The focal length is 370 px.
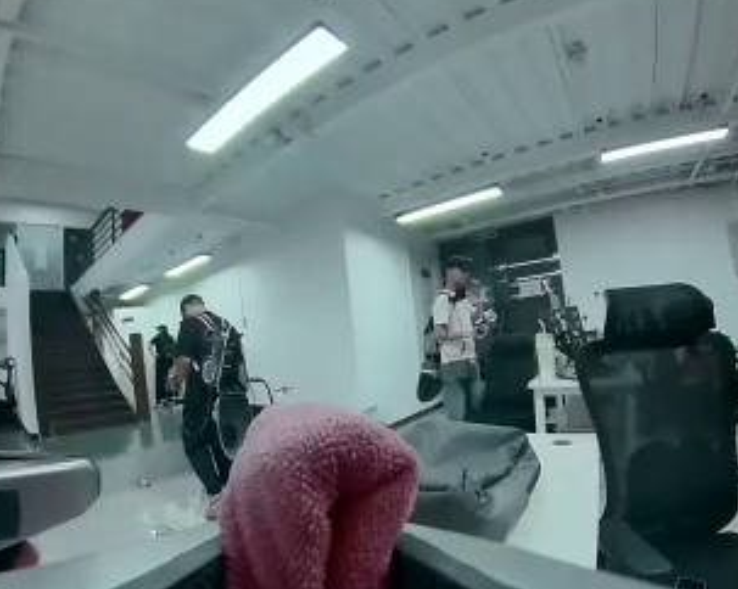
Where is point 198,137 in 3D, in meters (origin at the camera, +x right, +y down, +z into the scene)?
(-1.028, -1.009, 2.093)

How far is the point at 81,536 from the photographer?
1609mm

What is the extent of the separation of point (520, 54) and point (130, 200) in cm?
341.1

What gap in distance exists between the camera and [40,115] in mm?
1897

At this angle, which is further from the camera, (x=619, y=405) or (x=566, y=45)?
(x=566, y=45)

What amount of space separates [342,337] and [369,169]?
184.4 centimetres

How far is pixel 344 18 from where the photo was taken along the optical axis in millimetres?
1892

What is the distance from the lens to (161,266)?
523.7 cm

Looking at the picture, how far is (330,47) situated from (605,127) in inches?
119.61

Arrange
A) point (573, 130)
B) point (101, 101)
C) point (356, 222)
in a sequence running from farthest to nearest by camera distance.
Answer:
point (356, 222) > point (573, 130) > point (101, 101)

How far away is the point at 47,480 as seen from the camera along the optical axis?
101 mm

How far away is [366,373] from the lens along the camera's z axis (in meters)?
4.029

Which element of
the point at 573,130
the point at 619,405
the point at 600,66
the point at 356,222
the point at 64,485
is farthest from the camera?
the point at 356,222

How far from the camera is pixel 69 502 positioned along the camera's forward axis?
108 millimetres

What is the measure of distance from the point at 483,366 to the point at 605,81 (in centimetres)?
257.5

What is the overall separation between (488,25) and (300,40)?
1.127 metres

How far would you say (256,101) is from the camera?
1892mm

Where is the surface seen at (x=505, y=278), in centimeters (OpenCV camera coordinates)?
(202.9, -25.8, 545.0)

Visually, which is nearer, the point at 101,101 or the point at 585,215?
the point at 101,101

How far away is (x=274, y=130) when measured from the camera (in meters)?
2.451

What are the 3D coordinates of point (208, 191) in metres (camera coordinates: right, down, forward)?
(-1.562, -1.064, 3.421)

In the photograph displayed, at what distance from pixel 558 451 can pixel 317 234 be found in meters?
3.756

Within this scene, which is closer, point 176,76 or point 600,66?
point 176,76
